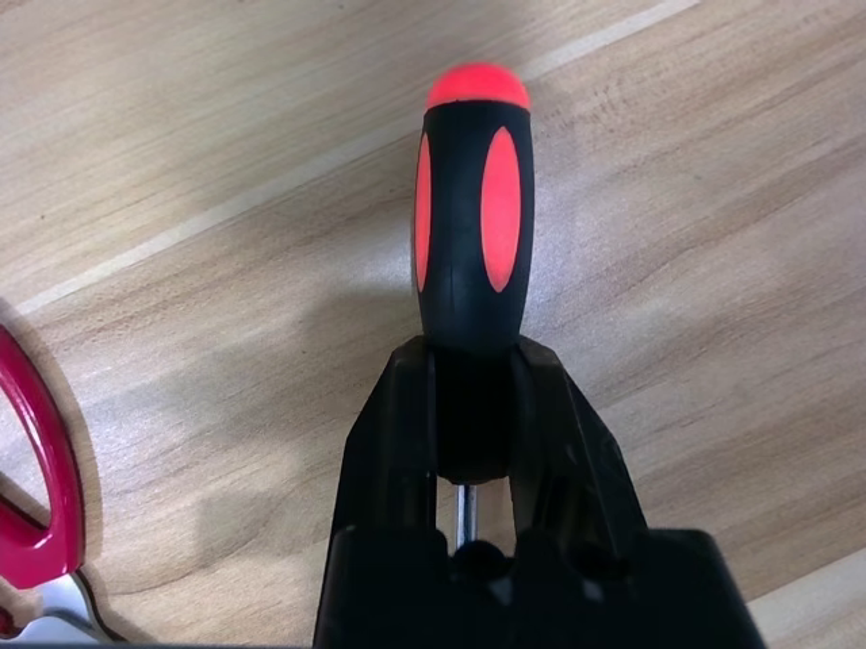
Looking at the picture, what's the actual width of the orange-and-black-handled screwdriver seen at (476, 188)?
To grasp the orange-and-black-handled screwdriver seen at (476, 188), the gripper must open about 0.9 in.
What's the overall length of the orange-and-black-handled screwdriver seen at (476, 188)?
A ruler laid along the orange-and-black-handled screwdriver seen at (476, 188) would read about 2.2 in.
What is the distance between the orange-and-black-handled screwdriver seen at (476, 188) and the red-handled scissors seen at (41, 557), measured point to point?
Going straight from the orange-and-black-handled screwdriver seen at (476, 188) to the red-handled scissors seen at (41, 557) covers 5.1 in.
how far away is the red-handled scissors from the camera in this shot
The red-handled scissors sits 4.9 in from the camera.
